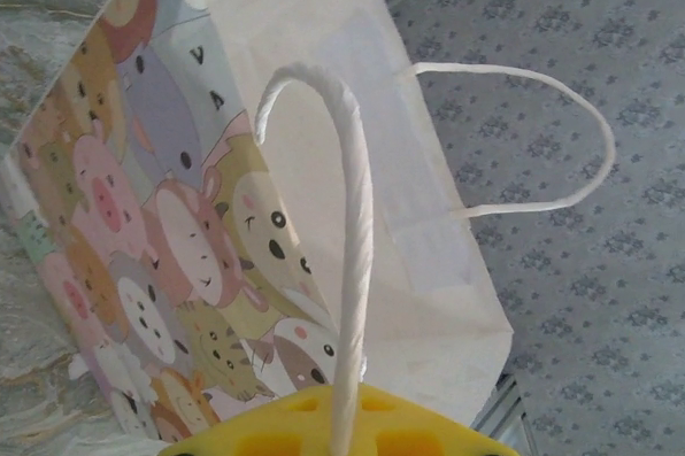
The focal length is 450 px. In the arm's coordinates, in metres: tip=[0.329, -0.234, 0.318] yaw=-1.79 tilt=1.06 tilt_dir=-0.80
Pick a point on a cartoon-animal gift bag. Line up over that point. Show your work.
Cartoon-animal gift bag: at (143, 203)
Going straight down, the gripper lands at: (20, 410)
Offset right in the image ≈ -0.009 m, after correcting for the viewing angle (in raw pixels, the point is right of the landing spot)
Offset up in the image ≈ 0.082 m
Image right, in the arm's axes = (cos(yaw), sin(yaw)) = (cos(-1.79), sin(-1.79)) = (-0.217, -0.976)
Image up, in the arm's axes = (-sin(yaw), cos(yaw)) = (0.976, -0.217)
Move = offset right × image right + offset up × image up = -0.009 × (-0.217, -0.976) + 0.082 × (0.976, -0.217) = (0.082, -0.009) m
New position = tip + move = (0.329, -0.234) + (0.082, -0.009) = (0.411, -0.243) m
Length of the move = √(0.082² + (-0.009)²) = 0.082 m
Already lined up (within 0.02 m)? 0.082 ≥ 0.02, so no
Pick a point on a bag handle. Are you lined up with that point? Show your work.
Bag handle: at (352, 123)
Going straight down, the gripper lands at: (20, 410)
Offset right in the image ≈ -0.028 m, after correcting for the viewing angle (in raw pixels, the point is right of the landing spot)
Offset up in the image ≈ 0.040 m
Image right, in the arm's axes = (cos(yaw), sin(yaw)) = (cos(-1.79), sin(-1.79)) = (-0.217, -0.976)
Image up, in the arm's axes = (-sin(yaw), cos(yaw)) = (0.976, -0.217)
Move = offset right × image right + offset up × image up = -0.028 × (-0.217, -0.976) + 0.040 × (0.976, -0.217) = (0.045, 0.019) m
New position = tip + move = (0.329, -0.234) + (0.045, 0.019) = (0.374, -0.215) m
Length of the move = √(0.045² + 0.019²) = 0.049 m
Lined up (within 0.02 m)? 0.049 ≥ 0.02, so no
